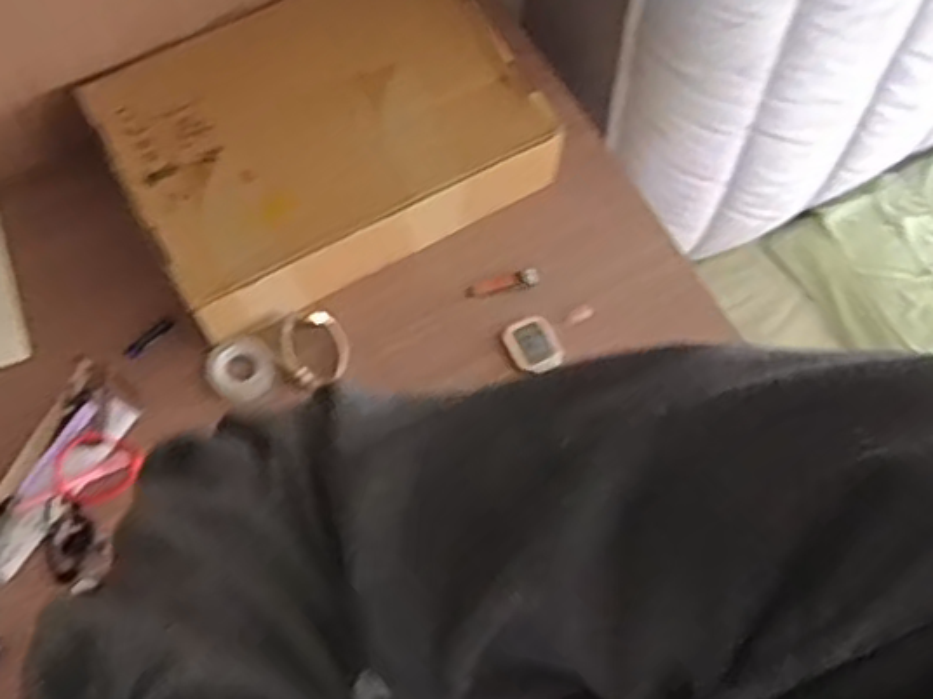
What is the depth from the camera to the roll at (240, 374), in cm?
76.7
